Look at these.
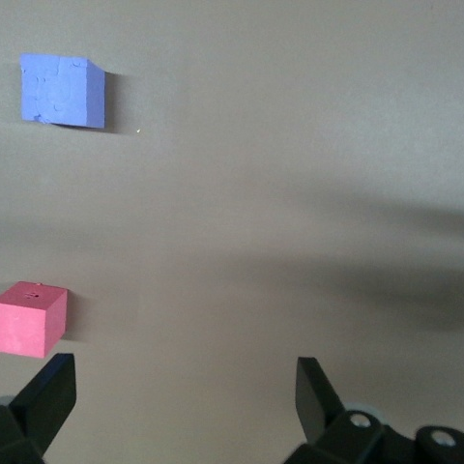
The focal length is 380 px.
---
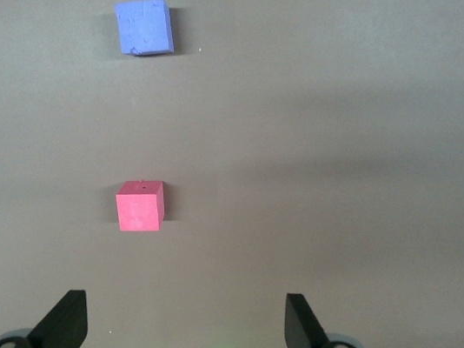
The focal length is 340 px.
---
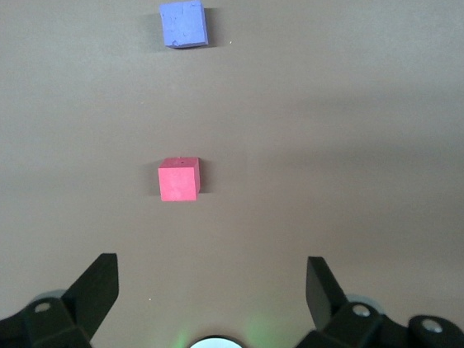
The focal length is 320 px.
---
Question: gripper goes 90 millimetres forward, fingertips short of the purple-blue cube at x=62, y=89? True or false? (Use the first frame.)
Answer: true

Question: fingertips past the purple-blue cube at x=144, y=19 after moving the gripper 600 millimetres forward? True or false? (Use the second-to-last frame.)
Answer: true

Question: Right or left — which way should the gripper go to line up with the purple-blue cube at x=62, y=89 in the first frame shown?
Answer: left

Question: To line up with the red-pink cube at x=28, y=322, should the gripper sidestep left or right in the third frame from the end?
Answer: left

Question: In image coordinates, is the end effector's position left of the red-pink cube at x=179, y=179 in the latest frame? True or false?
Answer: false

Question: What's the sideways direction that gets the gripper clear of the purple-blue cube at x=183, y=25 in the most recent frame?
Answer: right

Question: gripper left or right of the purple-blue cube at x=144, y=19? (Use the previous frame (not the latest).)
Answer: right

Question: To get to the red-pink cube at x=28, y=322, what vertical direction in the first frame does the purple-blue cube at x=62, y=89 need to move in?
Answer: down

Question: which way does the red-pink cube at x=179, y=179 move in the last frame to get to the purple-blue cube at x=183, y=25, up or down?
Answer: up

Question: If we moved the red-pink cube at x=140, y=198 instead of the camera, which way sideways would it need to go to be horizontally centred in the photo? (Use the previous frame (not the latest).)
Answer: right

